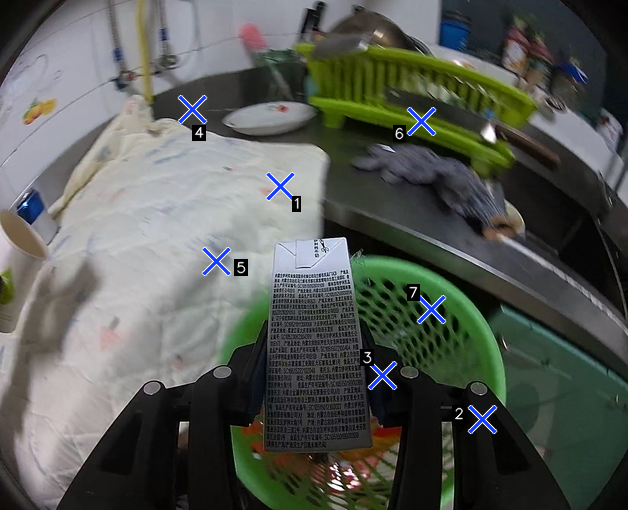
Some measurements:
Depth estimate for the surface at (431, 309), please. About 10 in
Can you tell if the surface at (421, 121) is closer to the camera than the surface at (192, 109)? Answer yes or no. Yes
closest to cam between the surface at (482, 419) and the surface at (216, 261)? The surface at (482, 419)
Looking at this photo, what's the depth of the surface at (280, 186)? About 11 in
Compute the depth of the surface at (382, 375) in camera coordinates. About 3 in
